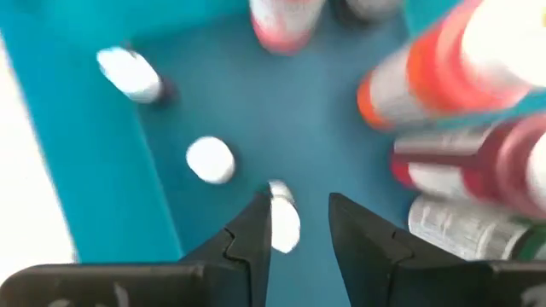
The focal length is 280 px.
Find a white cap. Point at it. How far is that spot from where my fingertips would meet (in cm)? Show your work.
Where the fingertips would meet: at (300, 202), depth ≈ 10.9 cm
White cap: at (209, 156), depth ≈ 11.8 cm
Forward = object depth - fingertip depth = 11.8 - 10.9 = 0.9 cm
Right of the fingertips ≈ -3.8 cm
Down from the fingertips ≈ -1.8 cm
Total distance = sqrt(forward^2 + right^2 + down^2) = sqrt(0.9^2 + (-3.8)^2 + (-1.8)^2) = 4.3 cm
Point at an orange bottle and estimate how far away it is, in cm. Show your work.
Location: (459, 72)
Edges: (445, 17), (460, 113)
Apparent span = sqrt((460 - 445)^2 + (113 - 17)^2) = 97 px
True span ≈ 3.1 cm
Distance from the camera = focal length * true span / apparent span = 280 * 3.1 / 97 = 8.9 cm
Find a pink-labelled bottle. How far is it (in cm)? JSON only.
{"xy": [285, 18], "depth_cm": 12.2}
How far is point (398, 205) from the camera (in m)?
0.167
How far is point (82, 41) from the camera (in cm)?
13.1
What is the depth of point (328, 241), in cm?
16.7
